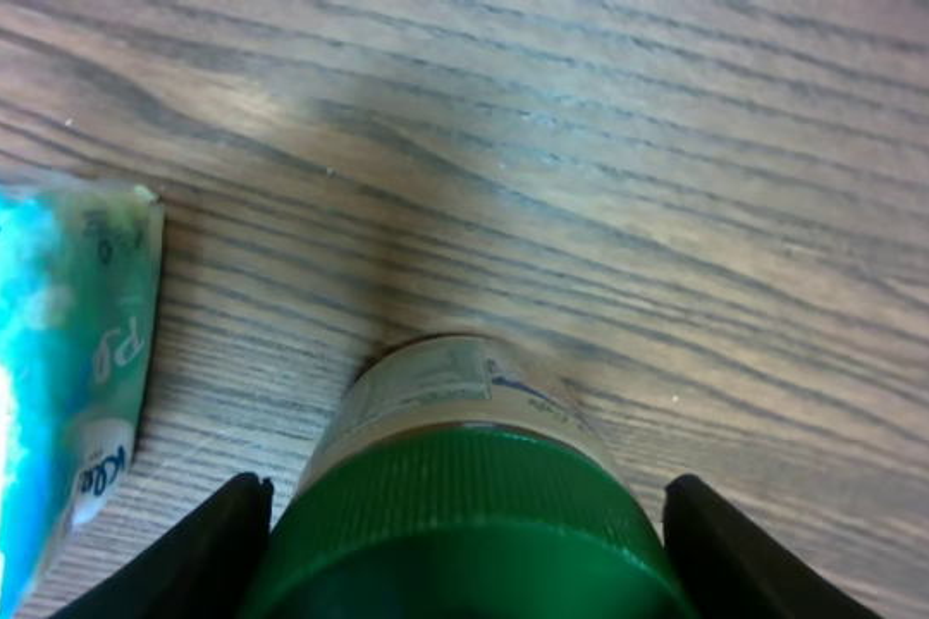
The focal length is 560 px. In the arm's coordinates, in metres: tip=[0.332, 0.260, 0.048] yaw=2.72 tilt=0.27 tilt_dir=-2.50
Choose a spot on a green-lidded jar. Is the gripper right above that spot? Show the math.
Green-lidded jar: at (463, 516)
Going straight down, the gripper lands at: (460, 401)
Error right in the picture ≈ -0.006 m
Error up in the picture ≈ 0.016 m (measured parallel to the ground, though from here the point appears below the landing spot)
Picture right, in the arm's axes = (cos(yaw), sin(yaw)) = (cos(2.72), sin(2.72)) = (-0.912, 0.409)
Picture up, in the arm's axes = (-sin(yaw), cos(yaw)) = (-0.409, -0.912)
Move = error right × picture right + error up × picture up = -0.006 × (-0.912, 0.409) + 0.016 × (-0.409, -0.912) = (-0.001, -0.017) m
New position = tip + move = (0.332, 0.260) + (-0.001, -0.017) = (0.331, 0.243) m
Distance to move = √((-0.001)² + (-0.017)²) = 0.017 m
Lined up (within 0.02 m)? 0.017 < 0.02, so yes
